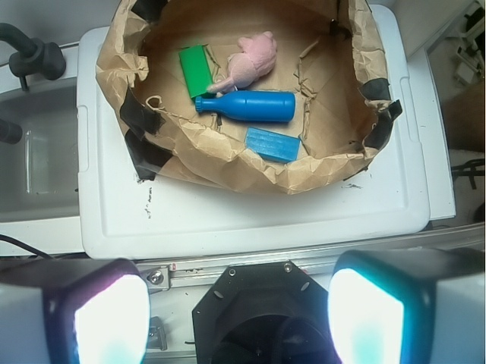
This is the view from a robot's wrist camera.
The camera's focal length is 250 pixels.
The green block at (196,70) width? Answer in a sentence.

I'd estimate 32 millimetres.

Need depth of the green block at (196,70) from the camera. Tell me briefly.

298 millimetres from the camera.

